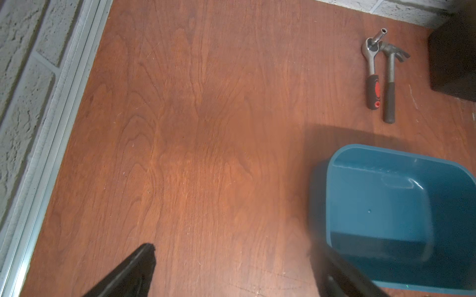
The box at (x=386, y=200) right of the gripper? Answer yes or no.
Yes

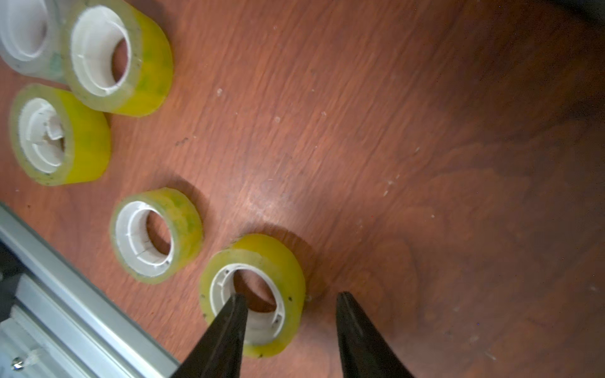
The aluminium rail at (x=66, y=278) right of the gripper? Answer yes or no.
No

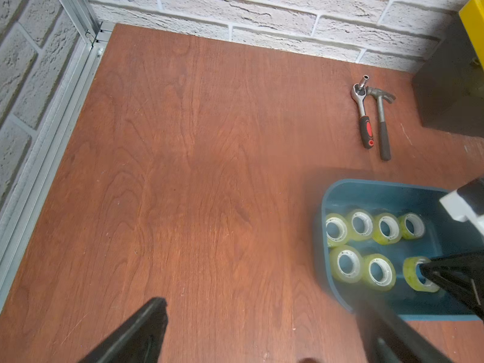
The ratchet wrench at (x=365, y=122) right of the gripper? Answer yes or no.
Yes

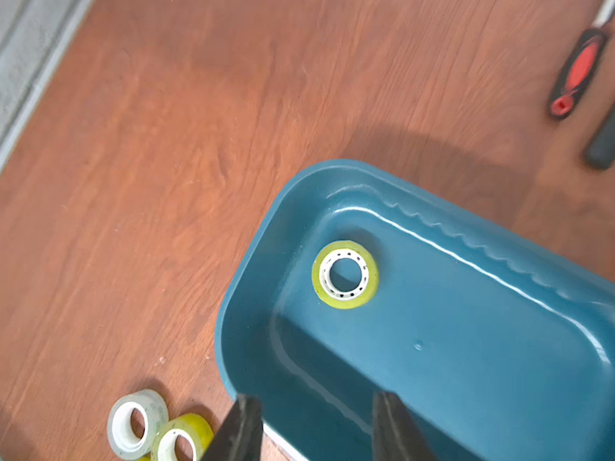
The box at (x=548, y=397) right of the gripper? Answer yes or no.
Yes

